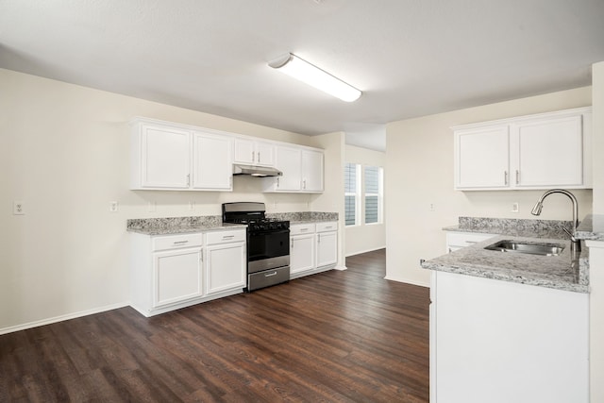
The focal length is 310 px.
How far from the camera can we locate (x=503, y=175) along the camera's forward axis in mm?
3521

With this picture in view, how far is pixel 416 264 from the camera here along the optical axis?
14.9 ft

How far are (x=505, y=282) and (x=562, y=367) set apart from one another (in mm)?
375

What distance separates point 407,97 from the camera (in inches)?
144

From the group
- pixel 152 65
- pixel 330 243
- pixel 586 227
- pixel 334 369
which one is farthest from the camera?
pixel 330 243

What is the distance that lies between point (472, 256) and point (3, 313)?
13.1ft

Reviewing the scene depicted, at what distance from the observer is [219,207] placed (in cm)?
452

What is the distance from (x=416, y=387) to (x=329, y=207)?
380 centimetres

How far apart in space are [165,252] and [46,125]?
173 centimetres

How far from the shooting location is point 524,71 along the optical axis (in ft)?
9.54

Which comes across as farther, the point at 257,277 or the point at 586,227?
the point at 257,277

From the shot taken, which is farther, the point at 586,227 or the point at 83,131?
the point at 83,131

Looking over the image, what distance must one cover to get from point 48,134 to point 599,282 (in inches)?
169

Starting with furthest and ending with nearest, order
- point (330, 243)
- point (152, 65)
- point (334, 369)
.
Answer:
1. point (330, 243)
2. point (152, 65)
3. point (334, 369)

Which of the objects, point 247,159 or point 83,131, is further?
point 247,159

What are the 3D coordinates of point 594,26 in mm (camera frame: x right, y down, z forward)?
(2055, -1228, 2174)

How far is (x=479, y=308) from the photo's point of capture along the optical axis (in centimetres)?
148

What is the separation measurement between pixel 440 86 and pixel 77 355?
13.7ft

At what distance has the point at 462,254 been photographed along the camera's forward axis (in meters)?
1.85

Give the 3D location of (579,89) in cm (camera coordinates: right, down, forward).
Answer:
(300, -121, 334)

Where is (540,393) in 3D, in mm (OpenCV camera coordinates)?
(1023, 822, 1326)

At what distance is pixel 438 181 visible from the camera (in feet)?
14.3

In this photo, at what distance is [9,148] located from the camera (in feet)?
9.56
